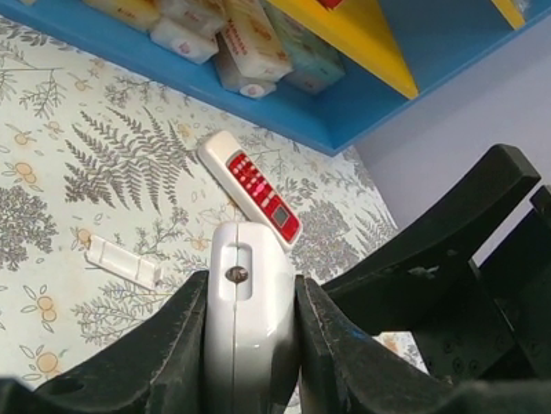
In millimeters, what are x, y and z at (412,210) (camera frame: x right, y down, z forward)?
(209, 6, 831)

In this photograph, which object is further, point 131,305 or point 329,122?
point 329,122

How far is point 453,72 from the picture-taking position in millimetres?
634

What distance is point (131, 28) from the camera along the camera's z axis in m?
0.509

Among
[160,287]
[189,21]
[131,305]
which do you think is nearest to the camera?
[131,305]

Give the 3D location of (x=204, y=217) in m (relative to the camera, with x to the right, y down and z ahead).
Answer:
(-0.063, 0.009, 0.477)

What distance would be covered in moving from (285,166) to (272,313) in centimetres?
52.5

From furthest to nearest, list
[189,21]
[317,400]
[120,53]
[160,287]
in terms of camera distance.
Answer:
1. [189,21]
2. [120,53]
3. [160,287]
4. [317,400]

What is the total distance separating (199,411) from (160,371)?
31mm

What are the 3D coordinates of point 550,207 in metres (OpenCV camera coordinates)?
(0.103, 0.000, 0.204)

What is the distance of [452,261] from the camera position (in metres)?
0.220

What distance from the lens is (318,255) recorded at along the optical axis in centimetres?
59.1

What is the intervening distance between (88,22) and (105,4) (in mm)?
25

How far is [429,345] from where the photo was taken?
24.4 centimetres

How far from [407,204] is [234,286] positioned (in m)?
0.748

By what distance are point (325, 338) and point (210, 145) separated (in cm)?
42.7

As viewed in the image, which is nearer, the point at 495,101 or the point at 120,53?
the point at 120,53

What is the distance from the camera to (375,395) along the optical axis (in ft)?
0.229

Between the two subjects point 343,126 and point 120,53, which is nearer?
point 120,53

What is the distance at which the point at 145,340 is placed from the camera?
95 millimetres

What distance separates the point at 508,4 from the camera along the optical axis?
55.4 cm

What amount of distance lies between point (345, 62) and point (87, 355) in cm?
53.8

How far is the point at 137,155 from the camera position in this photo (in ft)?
1.478
